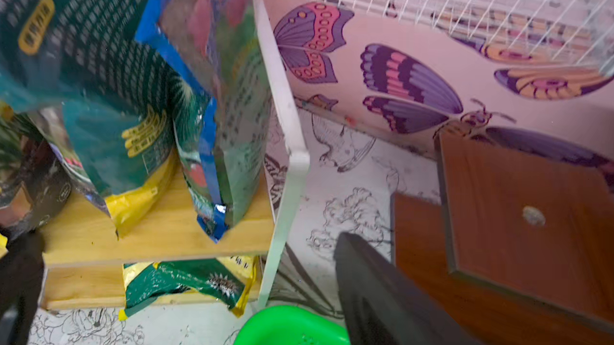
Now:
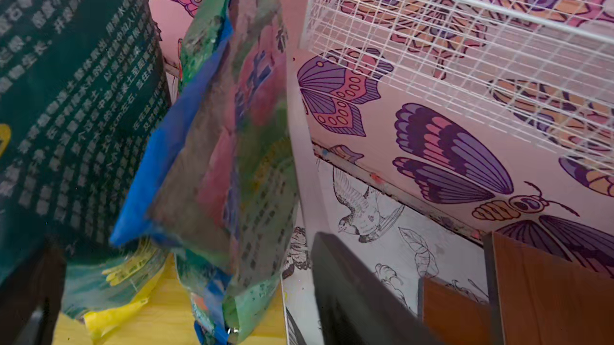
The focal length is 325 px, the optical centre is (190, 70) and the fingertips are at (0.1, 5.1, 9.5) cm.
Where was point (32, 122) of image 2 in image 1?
[67, 3]
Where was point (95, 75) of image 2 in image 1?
out of view
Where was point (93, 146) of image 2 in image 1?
[107, 37]
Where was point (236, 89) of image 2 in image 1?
out of view
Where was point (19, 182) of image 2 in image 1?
[63, 40]
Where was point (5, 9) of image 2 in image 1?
out of view
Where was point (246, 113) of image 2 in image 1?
[222, 9]
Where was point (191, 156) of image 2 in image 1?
[181, 0]
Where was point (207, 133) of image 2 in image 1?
out of view
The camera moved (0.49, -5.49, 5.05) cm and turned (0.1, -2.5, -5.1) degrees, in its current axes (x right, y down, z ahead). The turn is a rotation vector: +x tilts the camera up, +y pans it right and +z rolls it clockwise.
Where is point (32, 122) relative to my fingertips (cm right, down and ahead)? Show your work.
Match in image 1: (67, 3)
Lens distortion: small
Corrected for the turn = (67, 3) rotated by (-0.1, 2.5, 5.1) degrees = (89, -5)
Disparity in y = -5 - 122 = -127 px
Pixels from centre = -5 - 70 = -75 px
Depth = (focal length * move down - pixels from centre * move ahead) / disparity = (325 * (-5.49) - (-75) * 5.05) / (-127) = (-1784.25 - (-378.75)) / (-127) = -1405.5 / (-127) = 11.1 cm
Right of the camera = (x - centre x) * depth / focal length = (32 - 190) * 11.1 / 325 = -5.4 cm
Down from the camera = (y - centre y) * depth / focal length = (122 - 70) * 11.1 / 325 = 1.8 cm
From the fingertips = (right, down, depth) - fingertips = (-5.4, 1.8, 11.1) - (0.1, 5.1, 9.5) = (-5.5, -3.3, 1.6) cm
Is that point where the fingertips would close? no
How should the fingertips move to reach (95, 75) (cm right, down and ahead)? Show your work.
Match in image 1: out of view, so can't triangulate
Depth ≈ 14.1 cm
Right of the camera = (x - centre x) * depth / focal length = (95 - 190) * 14.1 / 325 = -4.1 cm
Down from the camera = (y - centre y) * depth / focal length = (75 - 70) * 14.1 / 325 = 0.2 cm
From the fingertips = (right, down, depth) - fingertips = (-4.1, 0.2, 14.1) - (0.1, 5.1, 9.5) = (-4.2, -4.9, 4.6) cm
Is that point where the fingertips would close? no
